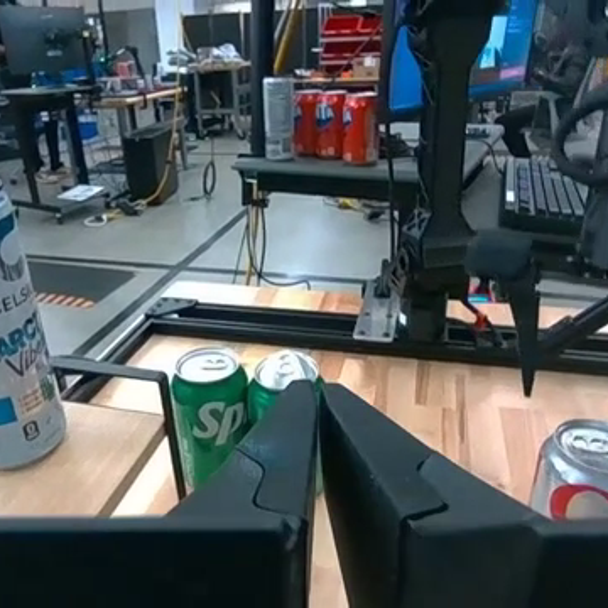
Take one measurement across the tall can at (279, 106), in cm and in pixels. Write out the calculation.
True size ≈ 15.1 cm
Endpoints: (279, 78), (279, 159)
Apparent size = 159 − 78 = 81 px
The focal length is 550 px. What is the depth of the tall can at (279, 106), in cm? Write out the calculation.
Depth = focal length × true size ÷ apparent size = 550 × 15.1 ÷ 81 = 102.5 cm
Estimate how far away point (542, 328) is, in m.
0.66
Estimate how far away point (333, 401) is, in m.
0.09
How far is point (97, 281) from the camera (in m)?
3.09
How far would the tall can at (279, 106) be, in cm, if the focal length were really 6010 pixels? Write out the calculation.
Depth = focal length × true size ÷ apparent size = 6010 × 15.1 ÷ 81 = 1120.4 cm
